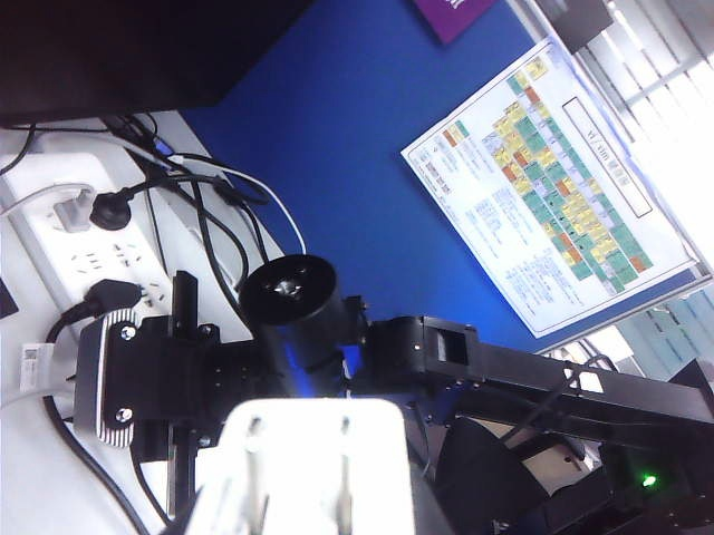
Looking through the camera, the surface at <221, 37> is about 14.7 in away.
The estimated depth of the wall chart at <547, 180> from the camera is 23.1 in.
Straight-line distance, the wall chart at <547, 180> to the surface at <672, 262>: 6.5 in.
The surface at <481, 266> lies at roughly 25.7 in from the camera.
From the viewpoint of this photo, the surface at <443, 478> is 52.4 in away.
